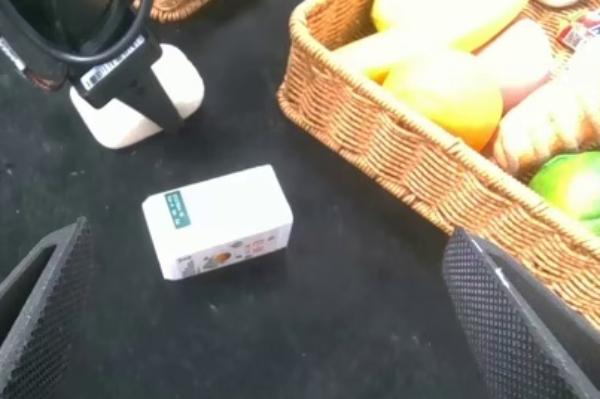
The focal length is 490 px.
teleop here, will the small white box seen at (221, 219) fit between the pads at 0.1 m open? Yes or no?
Yes
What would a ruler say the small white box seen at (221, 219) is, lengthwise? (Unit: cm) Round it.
8 cm
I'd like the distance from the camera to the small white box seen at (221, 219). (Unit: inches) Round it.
11 in
